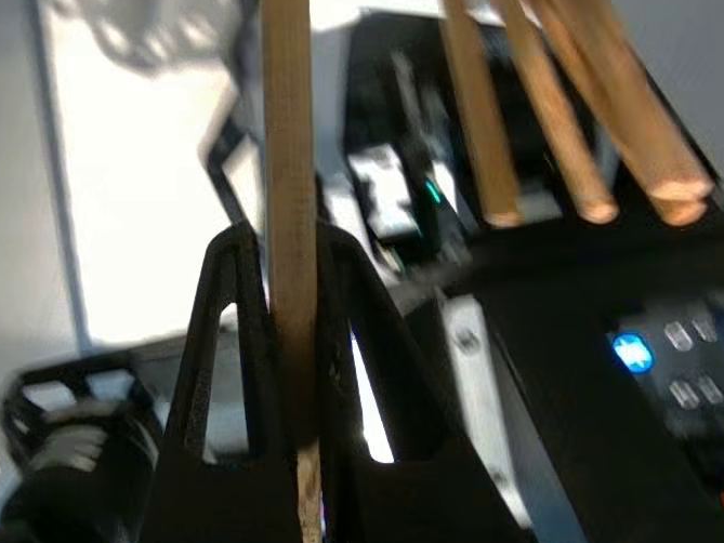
**Question:** Is the separation between point (x=571, y=347) and the camera under 20 centimetres?
(a) No (b) Yes
**Answer:** a

**Question:** How far does point (x=575, y=513) lie from the point of view of this shot?
(a) 103.3 centimetres (b) 214.0 centimetres (c) 49.8 centimetres (d) 24.0 centimetres
**Answer:** d

**Question:** Quick one: depth of point (x=185, y=60)?
(a) 43.3 centimetres (b) 22.2 centimetres (c) 84.3 centimetres
**Answer:** c

